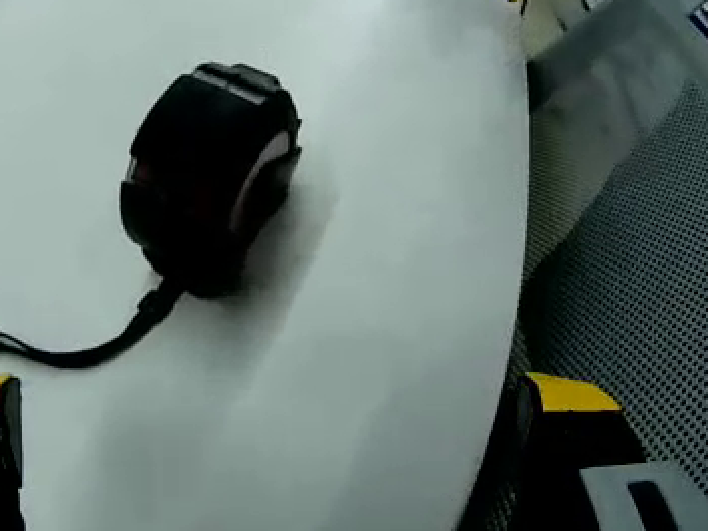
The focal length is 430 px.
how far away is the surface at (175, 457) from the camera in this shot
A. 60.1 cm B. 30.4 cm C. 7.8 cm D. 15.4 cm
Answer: D
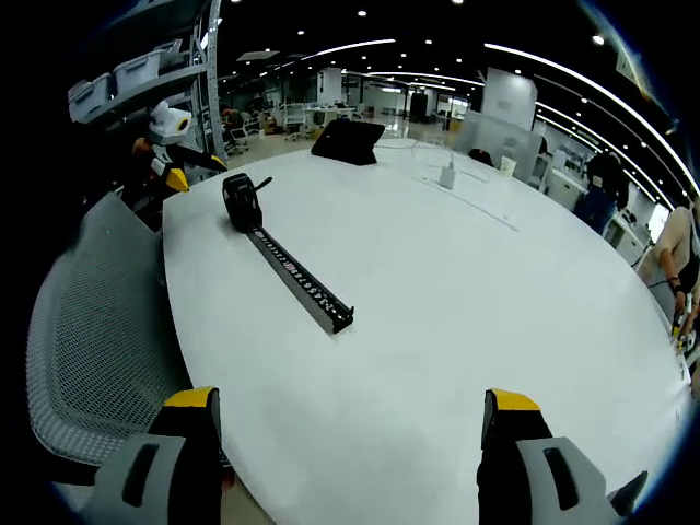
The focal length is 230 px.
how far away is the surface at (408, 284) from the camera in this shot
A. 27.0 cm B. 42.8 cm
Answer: A
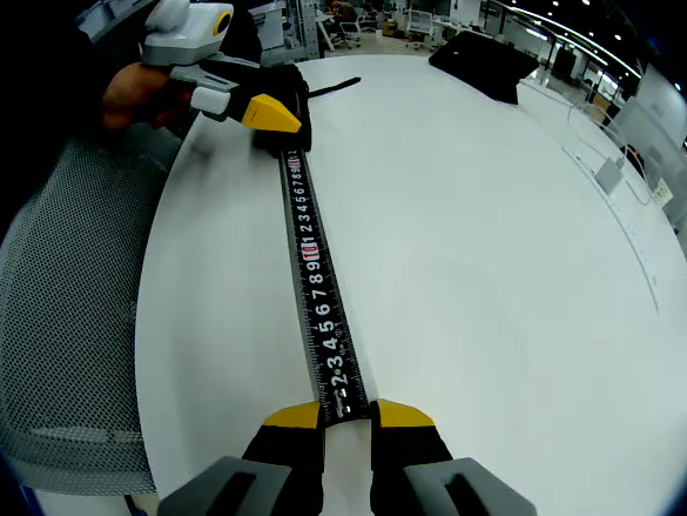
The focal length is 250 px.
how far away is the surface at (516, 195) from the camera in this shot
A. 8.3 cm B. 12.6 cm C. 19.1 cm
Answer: C
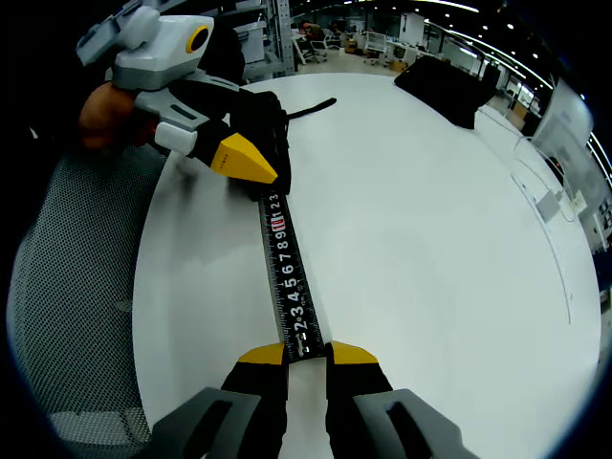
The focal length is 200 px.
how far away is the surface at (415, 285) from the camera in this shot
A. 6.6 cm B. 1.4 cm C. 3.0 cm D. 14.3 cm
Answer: D
